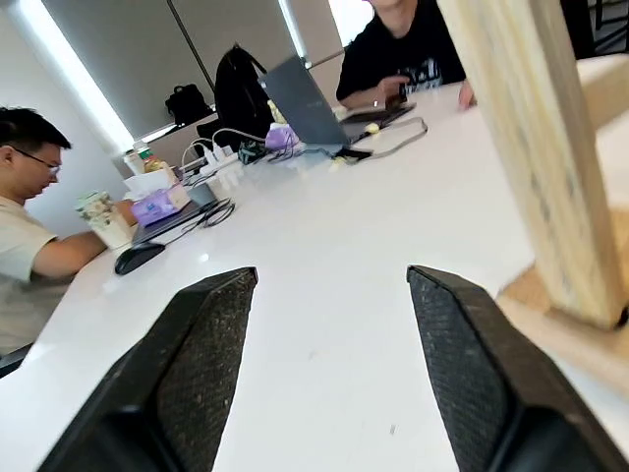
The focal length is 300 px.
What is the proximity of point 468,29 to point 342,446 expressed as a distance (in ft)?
0.776

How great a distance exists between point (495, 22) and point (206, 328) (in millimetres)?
145

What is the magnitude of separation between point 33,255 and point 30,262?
0.71 inches

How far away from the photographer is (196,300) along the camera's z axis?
2.74 inches

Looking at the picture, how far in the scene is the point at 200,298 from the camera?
2.77 inches

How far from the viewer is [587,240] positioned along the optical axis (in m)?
0.140

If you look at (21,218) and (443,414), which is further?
(21,218)

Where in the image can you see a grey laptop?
[306, 98]

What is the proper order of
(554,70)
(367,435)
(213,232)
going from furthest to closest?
(213,232), (367,435), (554,70)

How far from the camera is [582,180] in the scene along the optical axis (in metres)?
0.127

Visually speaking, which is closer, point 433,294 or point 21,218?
point 433,294

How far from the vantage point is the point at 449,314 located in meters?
0.071

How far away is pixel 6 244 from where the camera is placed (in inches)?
28.38

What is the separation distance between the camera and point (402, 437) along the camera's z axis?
191 millimetres

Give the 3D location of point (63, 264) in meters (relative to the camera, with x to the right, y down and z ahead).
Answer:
(-0.666, 0.022, 0.762)

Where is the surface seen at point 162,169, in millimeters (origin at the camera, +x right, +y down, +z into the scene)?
(-441, -235, 820)

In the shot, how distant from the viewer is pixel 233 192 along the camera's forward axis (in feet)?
3.057

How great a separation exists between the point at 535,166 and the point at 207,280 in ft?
0.479
